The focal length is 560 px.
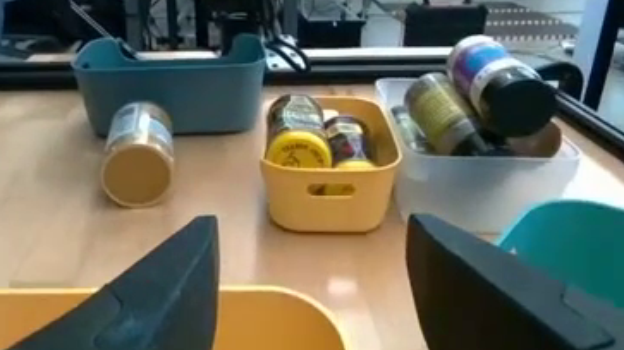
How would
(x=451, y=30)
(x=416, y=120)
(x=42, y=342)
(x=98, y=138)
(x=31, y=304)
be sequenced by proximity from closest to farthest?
(x=42, y=342), (x=31, y=304), (x=416, y=120), (x=98, y=138), (x=451, y=30)

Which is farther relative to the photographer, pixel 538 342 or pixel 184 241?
pixel 184 241

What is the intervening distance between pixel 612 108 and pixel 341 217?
3.03 meters

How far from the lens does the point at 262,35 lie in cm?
71.4

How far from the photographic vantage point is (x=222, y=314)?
0.25 meters

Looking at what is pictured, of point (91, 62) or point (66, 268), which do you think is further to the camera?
point (91, 62)

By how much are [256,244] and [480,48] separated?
238mm

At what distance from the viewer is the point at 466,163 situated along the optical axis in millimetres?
412

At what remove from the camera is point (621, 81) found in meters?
3.44

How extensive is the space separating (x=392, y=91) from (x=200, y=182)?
0.21m

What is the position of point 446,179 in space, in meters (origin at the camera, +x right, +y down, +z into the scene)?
(0.097, 0.003, 0.420)

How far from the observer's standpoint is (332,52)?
0.85 metres

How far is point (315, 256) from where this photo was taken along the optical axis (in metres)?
0.41

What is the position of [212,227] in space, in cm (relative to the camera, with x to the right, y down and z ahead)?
(-1.8, 0.9, 9.7)

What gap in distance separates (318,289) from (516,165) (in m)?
0.17

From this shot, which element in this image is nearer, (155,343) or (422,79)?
(155,343)

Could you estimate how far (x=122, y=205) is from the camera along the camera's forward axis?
1.485ft

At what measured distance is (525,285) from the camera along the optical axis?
0.08 m

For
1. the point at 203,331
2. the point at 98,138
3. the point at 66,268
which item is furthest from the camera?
the point at 98,138

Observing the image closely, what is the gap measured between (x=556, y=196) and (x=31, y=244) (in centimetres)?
40.2

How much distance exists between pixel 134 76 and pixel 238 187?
6.49 inches

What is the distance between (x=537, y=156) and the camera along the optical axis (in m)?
0.45

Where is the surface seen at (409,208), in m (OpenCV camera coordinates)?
(0.075, 0.025, 0.444)
